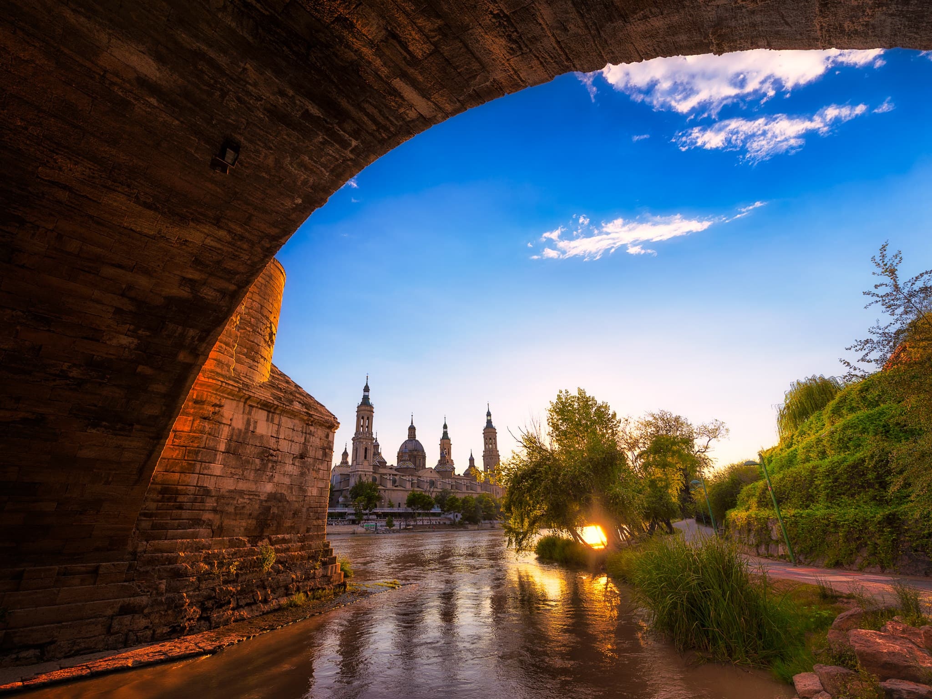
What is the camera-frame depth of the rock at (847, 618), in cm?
477.7
